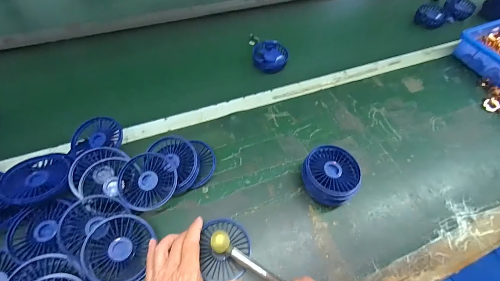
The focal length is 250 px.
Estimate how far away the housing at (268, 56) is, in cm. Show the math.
Opposite edges: (251, 56), (288, 56)
Physical span ≈ 9.5 cm
Span in the image = 288 - 251 = 37 px
Distance from the camera = focal length · physical span / span in the image = 250 · 9.5 / 37 = 64.2 cm
